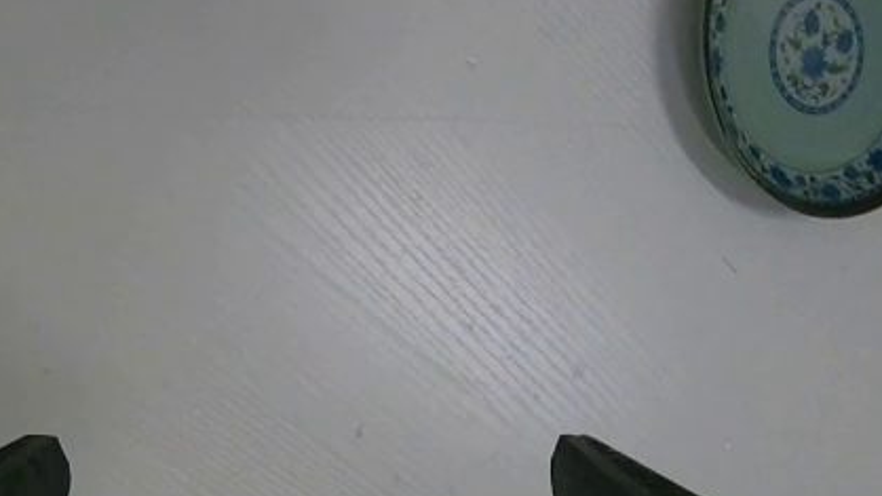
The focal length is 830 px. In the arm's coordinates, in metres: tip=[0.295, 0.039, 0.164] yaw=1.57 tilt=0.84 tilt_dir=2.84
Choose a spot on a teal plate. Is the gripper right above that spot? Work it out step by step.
Teal plate: at (838, 34)
Going straight down, the gripper lands at: (187, 367)
Error right in the image: about 0.288 m
Error up in the image: about 0.137 m
Image right, in the arm's axes = (cos(yaw), sin(yaw)) = (cos(1.57), sin(1.57)) = (0.001, 1.000)
Image up, in the arm's axes = (-sin(yaw), cos(yaw)) = (-1.000, 0.001)
Move = error right * image right + error up * image up = 0.288 * (0.001, 1.000) + 0.137 * (-1.000, 0.001) = (-0.137, 0.288) m
Goal = tip + move = (0.295, 0.039) + (-0.137, 0.288) = (0.158, 0.327) m
Length of the move = sqrt((-0.137)^2 + 0.288^2) = 0.319 m
Lined up (within 0.02 m)? 0.319 >= 0.02, so no
